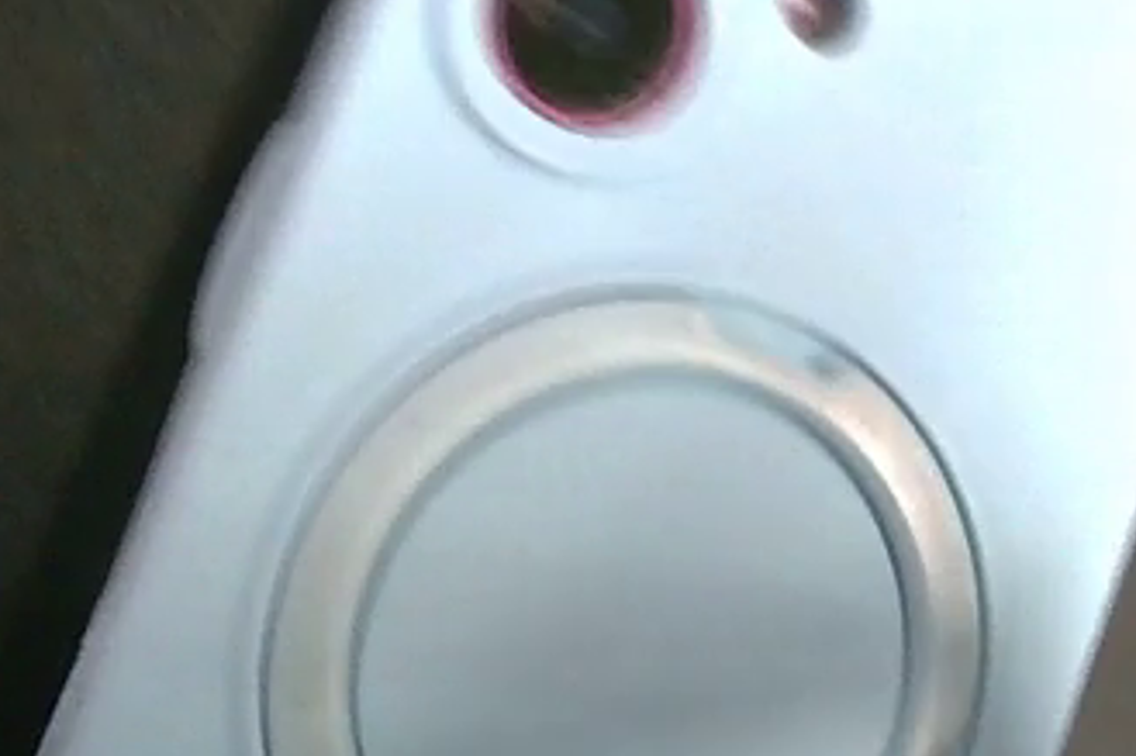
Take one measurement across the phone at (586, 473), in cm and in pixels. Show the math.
True size ≈ 7.2 cm
Edge pixels: (196, 335), (1094, 653)
Apparent size = √((1094 - 196)² + (653 - 335)²) = 953 px
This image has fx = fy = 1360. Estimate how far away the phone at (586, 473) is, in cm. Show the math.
Distance from the camera = focal length × true size / apparent size = 1360 × 7.2 / 953 = 10.3 cm
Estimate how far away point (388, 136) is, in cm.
9.1
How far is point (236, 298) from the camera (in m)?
0.09
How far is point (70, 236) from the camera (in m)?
0.10
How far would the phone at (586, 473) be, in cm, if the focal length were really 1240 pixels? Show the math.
Distance from the camera = focal length × true size / apparent size = 1240 × 7.2 / 953 = 9.4 cm
